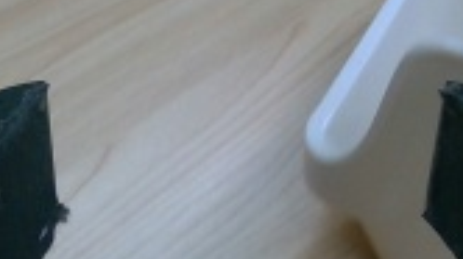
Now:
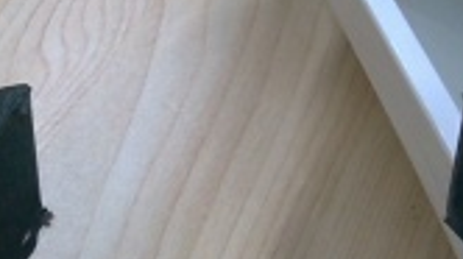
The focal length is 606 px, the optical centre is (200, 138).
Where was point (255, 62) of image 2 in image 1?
out of view
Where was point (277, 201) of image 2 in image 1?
out of view
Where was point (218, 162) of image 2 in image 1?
out of view
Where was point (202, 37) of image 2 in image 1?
out of view
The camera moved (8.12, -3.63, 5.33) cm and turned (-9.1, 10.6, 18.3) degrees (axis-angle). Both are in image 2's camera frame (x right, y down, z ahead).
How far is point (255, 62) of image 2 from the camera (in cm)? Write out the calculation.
Match in image 1: out of view, so can't triangulate
Depth ≈ 20.1 cm
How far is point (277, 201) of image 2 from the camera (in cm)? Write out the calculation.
Match in image 1: out of view, so can't triangulate
Depth ≈ 17.7 cm
